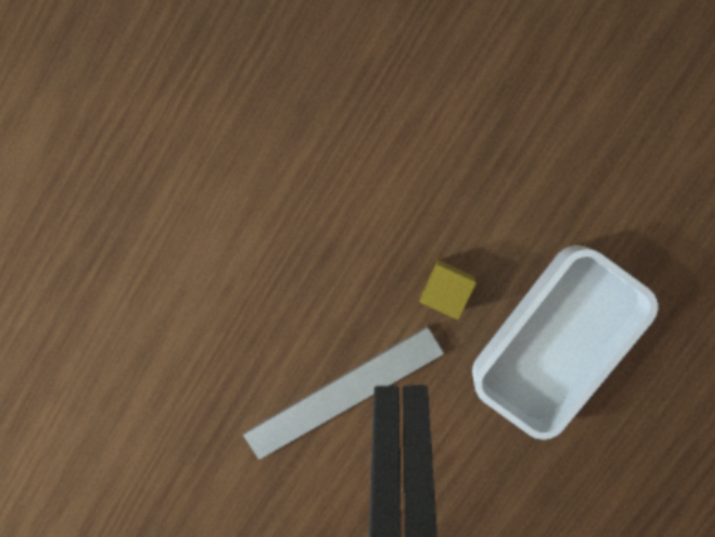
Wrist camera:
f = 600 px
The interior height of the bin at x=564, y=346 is 2cm.
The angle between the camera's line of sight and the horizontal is 79 deg.
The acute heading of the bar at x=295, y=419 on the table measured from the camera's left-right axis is 32 deg.
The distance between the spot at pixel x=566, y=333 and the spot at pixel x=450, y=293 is 8cm.
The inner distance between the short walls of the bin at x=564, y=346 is 10cm.
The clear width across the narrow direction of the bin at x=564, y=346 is 5cm.
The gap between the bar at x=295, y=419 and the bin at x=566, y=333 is 2cm.
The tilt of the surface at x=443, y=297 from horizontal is 0 deg.
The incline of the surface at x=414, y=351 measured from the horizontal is 0 deg.
